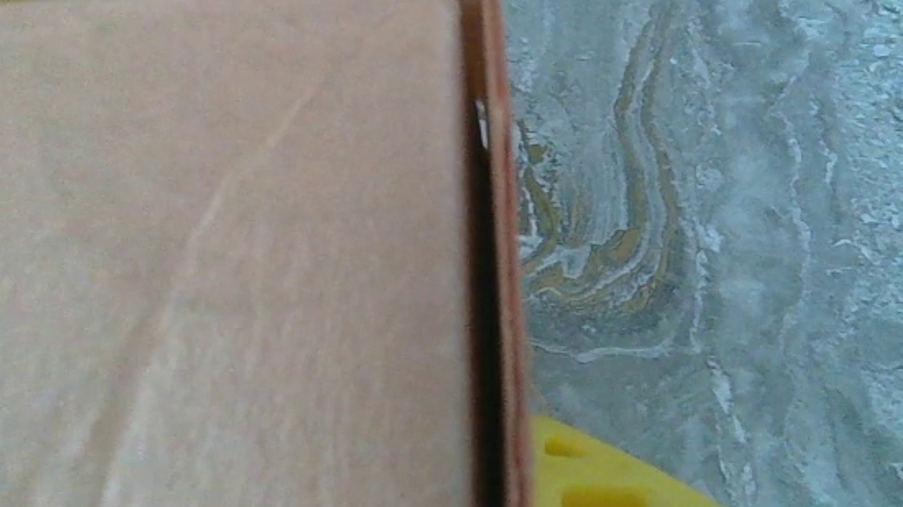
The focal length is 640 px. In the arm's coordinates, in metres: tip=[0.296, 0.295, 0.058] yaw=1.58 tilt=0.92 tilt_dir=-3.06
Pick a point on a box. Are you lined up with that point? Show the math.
Box: pixel (322, 266)
Going straight down, the gripper lands at: (493, 459)
Offset right in the image ≈ -0.007 m
Offset up in the image ≈ 0.007 m
Image right, in the arm's axes = (cos(yaw), sin(yaw)) = (cos(1.58), sin(1.58)) = (-0.009, 1.000)
Image up, in the arm's axes = (-sin(yaw), cos(yaw)) = (-1.000, -0.009)
Move = offset right × image right + offset up × image up = -0.007 × (-0.009, 1.000) + 0.007 × (-1.000, -0.009) = (-0.007, -0.007) m
Target = tip + move = (0.296, 0.295) + (-0.007, -0.007) = (0.289, 0.288) m
Length of the move = √((-0.007)² + (-0.007)²) = 0.010 m
Lined up (within 0.02 m)? 0.010 < 0.02, so yes
